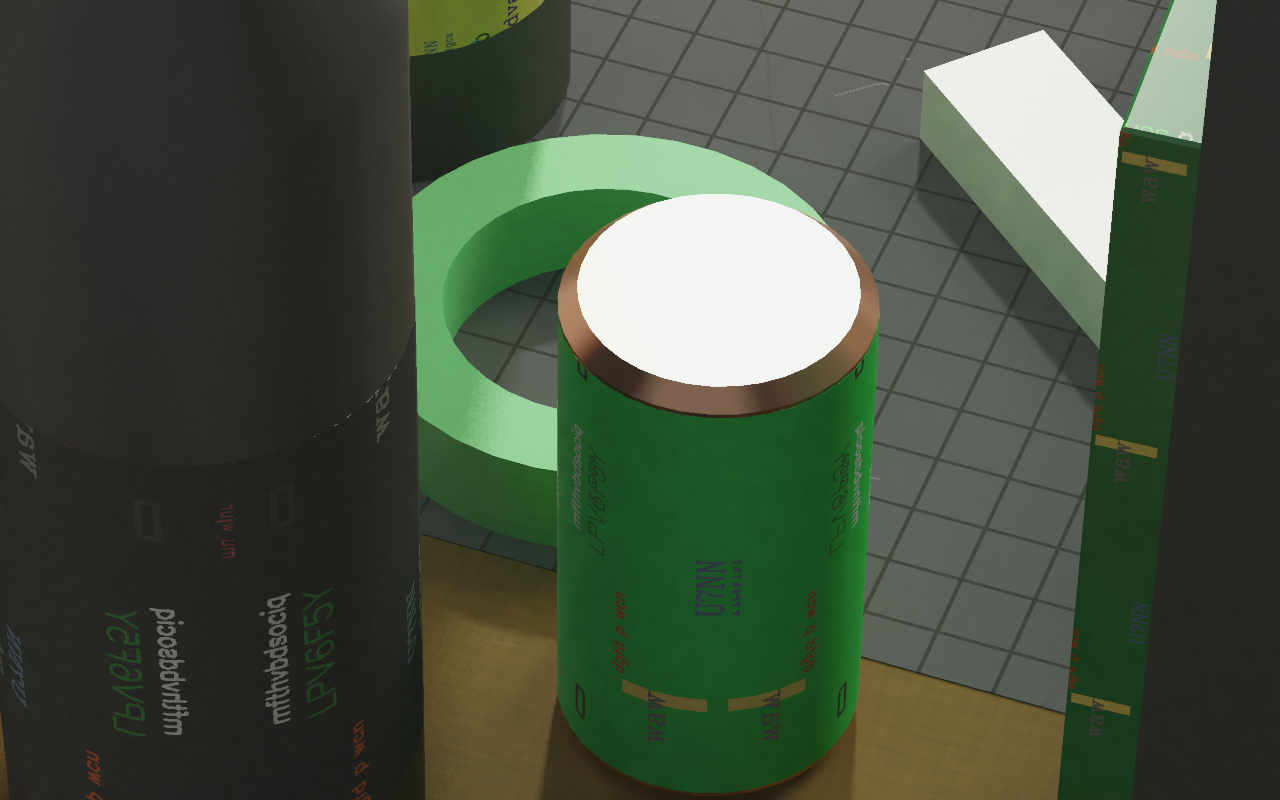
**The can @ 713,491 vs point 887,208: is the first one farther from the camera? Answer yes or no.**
No.

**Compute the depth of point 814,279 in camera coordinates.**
115.8 cm.

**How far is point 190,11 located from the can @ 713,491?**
19.1 cm.

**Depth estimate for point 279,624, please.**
110.6 cm.

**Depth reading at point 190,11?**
101.0 cm.

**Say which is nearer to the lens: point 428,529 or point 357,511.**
Point 357,511.

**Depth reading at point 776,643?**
118.5 cm.

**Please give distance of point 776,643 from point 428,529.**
12.1 cm.

